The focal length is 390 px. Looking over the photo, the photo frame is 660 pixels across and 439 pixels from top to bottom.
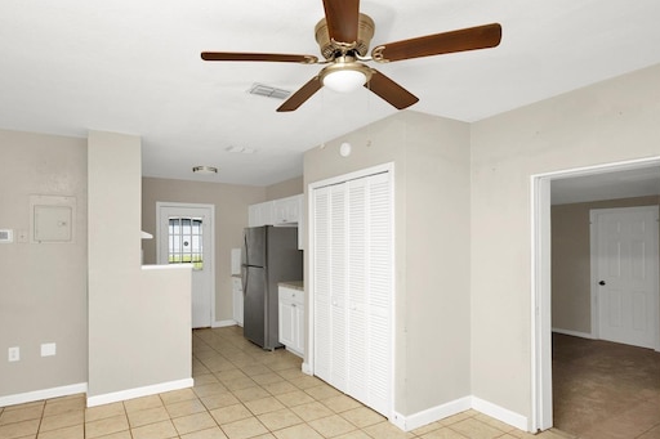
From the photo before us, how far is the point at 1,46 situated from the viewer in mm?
1976

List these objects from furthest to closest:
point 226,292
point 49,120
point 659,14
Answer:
1. point 226,292
2. point 49,120
3. point 659,14

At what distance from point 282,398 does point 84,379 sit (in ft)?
6.44

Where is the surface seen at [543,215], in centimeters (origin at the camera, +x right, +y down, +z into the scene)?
(159, -2, 308)

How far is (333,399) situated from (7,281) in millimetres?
3089

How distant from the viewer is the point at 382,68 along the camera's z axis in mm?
2338

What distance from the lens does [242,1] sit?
169 cm

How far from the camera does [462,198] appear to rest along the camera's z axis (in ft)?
11.1

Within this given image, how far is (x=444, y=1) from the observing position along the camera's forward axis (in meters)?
1.75

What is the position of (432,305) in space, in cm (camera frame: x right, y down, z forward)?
(80, 69, 315)

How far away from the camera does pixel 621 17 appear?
1940mm

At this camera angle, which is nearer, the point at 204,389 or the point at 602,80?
the point at 602,80

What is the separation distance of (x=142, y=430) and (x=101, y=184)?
209 cm

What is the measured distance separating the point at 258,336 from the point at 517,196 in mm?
3578

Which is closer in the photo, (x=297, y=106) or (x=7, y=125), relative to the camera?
(x=297, y=106)

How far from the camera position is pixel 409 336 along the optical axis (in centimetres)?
301

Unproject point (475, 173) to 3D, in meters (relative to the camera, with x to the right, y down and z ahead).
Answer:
(1.20, -0.38, 3.42)

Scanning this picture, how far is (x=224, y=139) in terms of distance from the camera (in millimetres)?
3804

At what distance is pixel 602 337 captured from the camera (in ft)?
20.1

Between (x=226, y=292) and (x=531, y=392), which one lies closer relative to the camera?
(x=531, y=392)

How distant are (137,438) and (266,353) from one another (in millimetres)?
2247

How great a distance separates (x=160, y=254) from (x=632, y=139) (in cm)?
566

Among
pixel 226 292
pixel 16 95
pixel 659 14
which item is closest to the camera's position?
pixel 659 14
